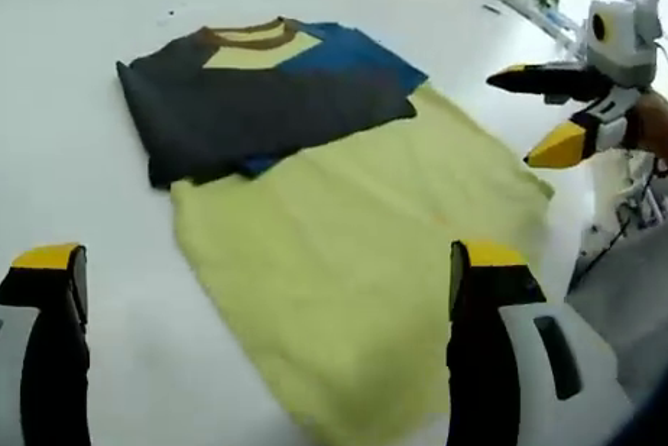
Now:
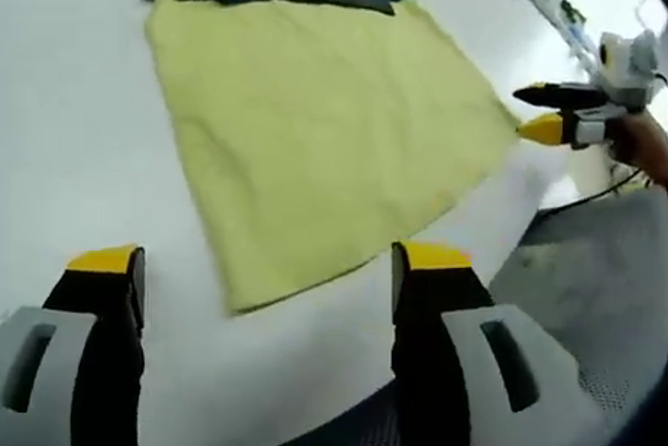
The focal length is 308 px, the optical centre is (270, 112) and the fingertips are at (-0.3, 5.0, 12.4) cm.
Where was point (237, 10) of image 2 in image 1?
[266, 180]
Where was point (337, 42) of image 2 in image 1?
[372, 181]
